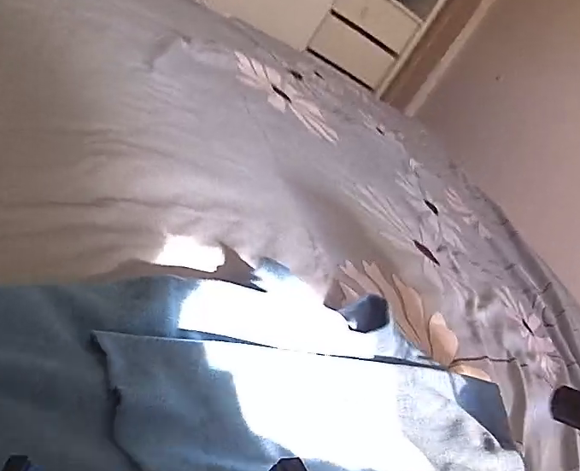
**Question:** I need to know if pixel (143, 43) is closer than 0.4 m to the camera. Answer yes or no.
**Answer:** No.

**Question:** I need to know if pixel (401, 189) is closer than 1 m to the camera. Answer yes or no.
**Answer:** Yes.

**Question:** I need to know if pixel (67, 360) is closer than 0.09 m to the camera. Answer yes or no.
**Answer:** No.

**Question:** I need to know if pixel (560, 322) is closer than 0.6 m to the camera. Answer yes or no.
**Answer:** No.

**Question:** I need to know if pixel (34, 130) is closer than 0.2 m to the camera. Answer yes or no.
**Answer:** No.

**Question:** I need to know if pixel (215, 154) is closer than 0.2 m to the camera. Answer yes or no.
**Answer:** No.

